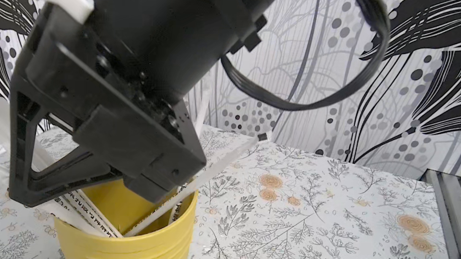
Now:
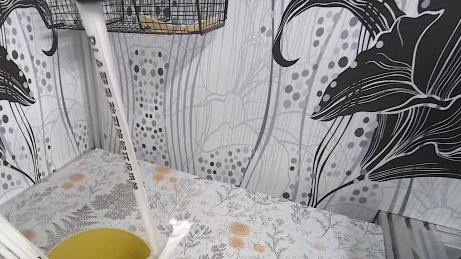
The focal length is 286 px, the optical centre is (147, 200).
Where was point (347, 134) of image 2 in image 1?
[401, 78]
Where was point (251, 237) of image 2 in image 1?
[284, 190]
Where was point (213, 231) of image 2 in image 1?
[241, 183]
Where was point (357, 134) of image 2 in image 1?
[414, 77]
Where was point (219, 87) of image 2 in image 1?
hidden
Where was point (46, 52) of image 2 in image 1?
out of view
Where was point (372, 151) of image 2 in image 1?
[429, 97]
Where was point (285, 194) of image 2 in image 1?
[319, 151]
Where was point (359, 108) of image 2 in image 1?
[420, 44]
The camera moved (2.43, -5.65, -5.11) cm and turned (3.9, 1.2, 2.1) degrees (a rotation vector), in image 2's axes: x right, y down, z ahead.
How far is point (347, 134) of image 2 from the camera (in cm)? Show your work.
Same point in image 1: (401, 78)
Lens distortion: small, but non-square pixels can throw off triangulation
Depth ≈ 56.2 cm
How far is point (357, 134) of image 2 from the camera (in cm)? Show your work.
Same point in image 1: (414, 77)
Lens distortion: small, but non-square pixels can throw off triangulation
Depth ≈ 55.2 cm
